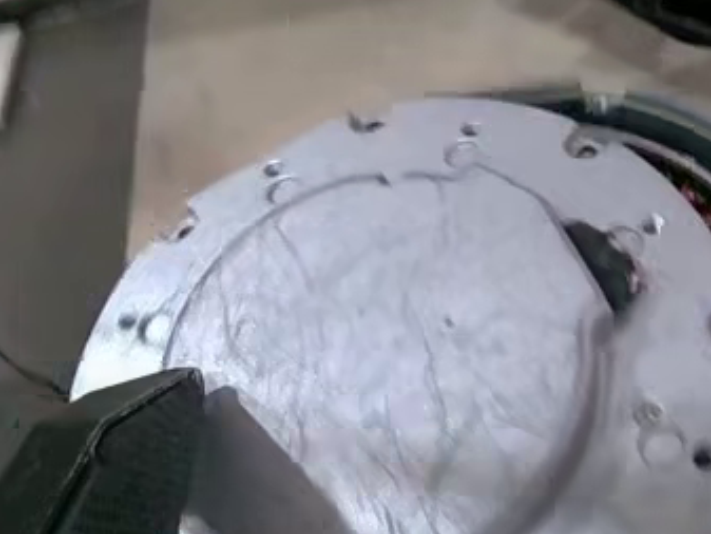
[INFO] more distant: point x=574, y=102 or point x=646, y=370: Point x=574, y=102.
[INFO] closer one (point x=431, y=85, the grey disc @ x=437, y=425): The grey disc @ x=437, y=425.
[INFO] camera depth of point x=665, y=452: 9 cm.
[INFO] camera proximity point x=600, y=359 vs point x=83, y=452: Point x=83, y=452.
